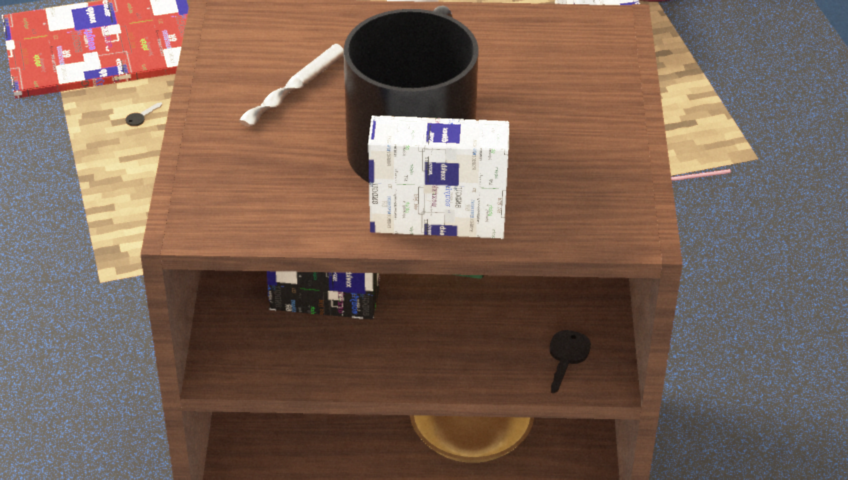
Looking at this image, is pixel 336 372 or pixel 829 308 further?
pixel 829 308

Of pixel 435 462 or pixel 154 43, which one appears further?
pixel 154 43

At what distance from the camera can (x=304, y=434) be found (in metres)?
1.289

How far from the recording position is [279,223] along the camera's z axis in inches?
42.03

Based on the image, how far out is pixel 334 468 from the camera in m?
1.266

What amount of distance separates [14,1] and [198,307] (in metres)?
2.261

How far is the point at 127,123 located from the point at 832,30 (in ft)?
2.537

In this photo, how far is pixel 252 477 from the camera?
1259mm

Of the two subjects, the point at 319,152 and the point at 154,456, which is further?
the point at 154,456

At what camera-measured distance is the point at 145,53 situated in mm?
1841

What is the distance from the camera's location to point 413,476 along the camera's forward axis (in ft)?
4.137

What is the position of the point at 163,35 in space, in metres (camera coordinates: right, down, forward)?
(-0.282, -0.221, 1.864)

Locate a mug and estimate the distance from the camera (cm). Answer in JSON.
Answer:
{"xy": [406, 63], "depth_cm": 111.8}

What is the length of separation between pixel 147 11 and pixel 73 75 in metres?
0.131

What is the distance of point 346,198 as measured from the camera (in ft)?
3.559

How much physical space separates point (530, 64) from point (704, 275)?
1.637 ft

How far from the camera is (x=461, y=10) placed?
1.229 m

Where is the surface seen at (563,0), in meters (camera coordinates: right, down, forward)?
(0.151, -0.259, 1.866)
